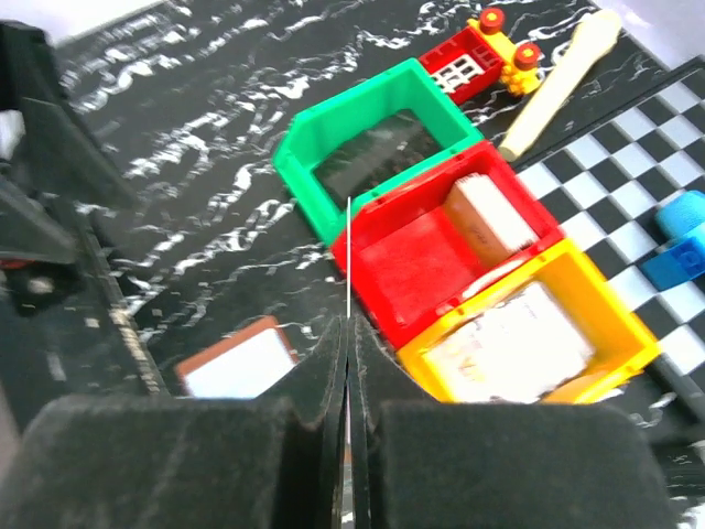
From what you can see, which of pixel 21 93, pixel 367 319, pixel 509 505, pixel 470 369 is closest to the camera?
pixel 509 505

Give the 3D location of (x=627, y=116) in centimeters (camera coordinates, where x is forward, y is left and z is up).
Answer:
(49.3, -31.6, 17.6)

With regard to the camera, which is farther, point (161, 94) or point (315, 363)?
point (161, 94)

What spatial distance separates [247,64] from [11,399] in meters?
0.46

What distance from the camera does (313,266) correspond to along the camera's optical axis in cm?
45.8

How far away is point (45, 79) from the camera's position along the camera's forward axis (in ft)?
0.85

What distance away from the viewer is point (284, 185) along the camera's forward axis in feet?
1.61

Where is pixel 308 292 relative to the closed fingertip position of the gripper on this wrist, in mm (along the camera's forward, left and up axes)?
(299, 44, -5)

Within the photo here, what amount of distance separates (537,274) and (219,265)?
32.5cm

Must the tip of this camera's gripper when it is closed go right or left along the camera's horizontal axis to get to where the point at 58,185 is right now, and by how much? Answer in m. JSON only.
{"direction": "left", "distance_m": 0.195}

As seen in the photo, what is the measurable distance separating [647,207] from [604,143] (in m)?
0.09

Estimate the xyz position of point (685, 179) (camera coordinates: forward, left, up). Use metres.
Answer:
(0.462, -0.360, 0.097)

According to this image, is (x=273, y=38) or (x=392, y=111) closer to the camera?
(x=392, y=111)

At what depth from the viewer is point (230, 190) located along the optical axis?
1.606ft

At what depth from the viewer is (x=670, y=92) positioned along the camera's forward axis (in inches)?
19.83

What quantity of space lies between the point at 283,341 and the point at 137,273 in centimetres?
17.7

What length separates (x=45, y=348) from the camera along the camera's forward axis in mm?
434

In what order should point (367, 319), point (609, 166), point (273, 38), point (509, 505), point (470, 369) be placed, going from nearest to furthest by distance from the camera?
point (509, 505), point (470, 369), point (367, 319), point (609, 166), point (273, 38)

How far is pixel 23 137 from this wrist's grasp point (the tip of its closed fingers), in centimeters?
26.3

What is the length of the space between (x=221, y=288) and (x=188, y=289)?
1.38 inches

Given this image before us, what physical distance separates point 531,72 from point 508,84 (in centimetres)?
3.1

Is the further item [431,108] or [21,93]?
[431,108]

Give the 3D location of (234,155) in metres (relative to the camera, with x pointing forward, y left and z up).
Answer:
(0.505, 0.139, 0.132)

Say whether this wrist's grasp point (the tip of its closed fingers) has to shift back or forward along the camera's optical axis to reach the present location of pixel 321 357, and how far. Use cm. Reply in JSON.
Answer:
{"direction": "back", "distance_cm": 4.7}

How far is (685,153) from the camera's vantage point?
0.47 meters

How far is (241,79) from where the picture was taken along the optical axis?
21.34 inches

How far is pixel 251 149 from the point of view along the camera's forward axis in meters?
0.51
